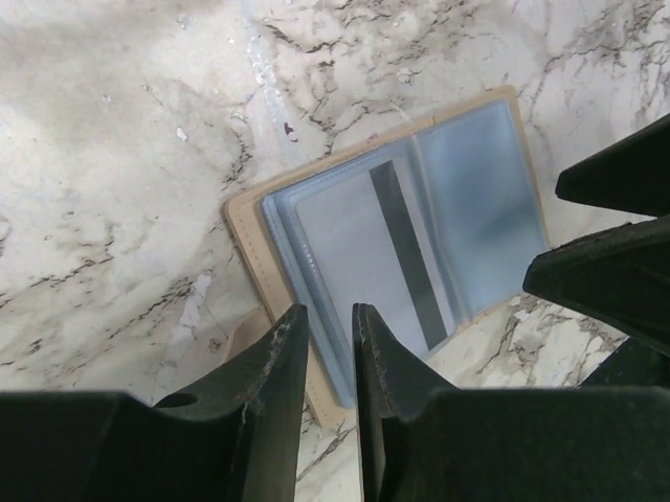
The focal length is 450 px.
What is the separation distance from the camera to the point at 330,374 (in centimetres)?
18.9

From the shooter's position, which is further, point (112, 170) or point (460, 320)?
point (460, 320)

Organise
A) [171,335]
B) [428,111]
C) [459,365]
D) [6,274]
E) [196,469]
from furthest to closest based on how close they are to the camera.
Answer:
[459,365]
[428,111]
[171,335]
[6,274]
[196,469]

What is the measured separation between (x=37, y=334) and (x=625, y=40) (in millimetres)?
343

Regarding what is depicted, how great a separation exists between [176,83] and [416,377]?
124 mm

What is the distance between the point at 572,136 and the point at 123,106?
9.24 inches

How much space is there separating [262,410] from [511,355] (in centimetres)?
20.9

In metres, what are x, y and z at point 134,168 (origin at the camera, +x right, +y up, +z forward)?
(-0.064, 0.027, 0.149)

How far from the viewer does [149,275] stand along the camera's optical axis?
0.154 metres

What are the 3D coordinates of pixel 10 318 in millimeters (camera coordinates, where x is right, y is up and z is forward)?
(-95, -20, 137)

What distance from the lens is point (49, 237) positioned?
140 millimetres

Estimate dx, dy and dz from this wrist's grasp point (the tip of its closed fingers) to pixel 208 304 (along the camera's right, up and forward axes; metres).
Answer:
(-0.045, 0.001, 0.016)

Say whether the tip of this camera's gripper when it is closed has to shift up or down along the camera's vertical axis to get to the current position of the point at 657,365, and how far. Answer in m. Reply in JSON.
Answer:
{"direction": "down", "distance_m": 0.066}

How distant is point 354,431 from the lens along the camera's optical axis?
202mm

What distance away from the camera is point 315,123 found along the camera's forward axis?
0.585 ft

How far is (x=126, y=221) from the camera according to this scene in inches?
5.87

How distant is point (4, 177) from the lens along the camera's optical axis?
13.3cm

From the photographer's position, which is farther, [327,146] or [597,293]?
[327,146]

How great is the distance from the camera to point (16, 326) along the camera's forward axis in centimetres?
13.7

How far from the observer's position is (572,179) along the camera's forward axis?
208 millimetres

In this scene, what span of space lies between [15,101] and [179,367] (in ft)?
0.314

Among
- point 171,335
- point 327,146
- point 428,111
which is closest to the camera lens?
point 171,335

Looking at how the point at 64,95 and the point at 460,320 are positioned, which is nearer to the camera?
the point at 64,95

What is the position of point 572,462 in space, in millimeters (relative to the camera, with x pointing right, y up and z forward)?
(16, -15, 30)

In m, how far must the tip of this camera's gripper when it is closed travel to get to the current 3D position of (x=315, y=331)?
0.036

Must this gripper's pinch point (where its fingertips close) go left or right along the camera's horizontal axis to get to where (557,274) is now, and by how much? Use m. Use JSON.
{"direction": "right", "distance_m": 0.076}

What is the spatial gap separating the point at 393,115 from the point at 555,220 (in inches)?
4.98
